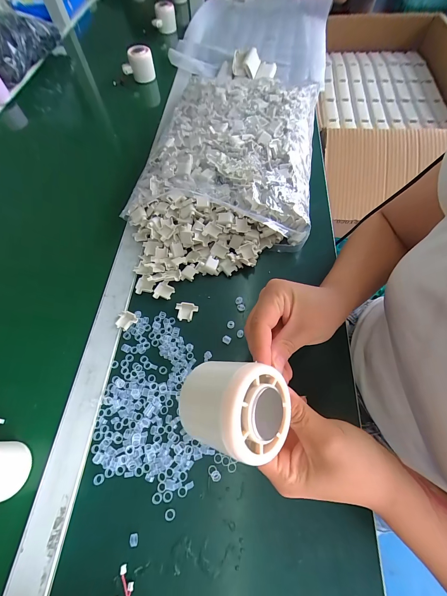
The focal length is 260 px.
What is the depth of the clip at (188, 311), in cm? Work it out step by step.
Endpoints: (174, 308), (198, 308)
Physical span ≈ 3.2 cm
Apparent span = 198 − 174 = 24 px
Depth = focal length × physical span / apparent span = 260 × 3.2 / 24 = 34.7 cm
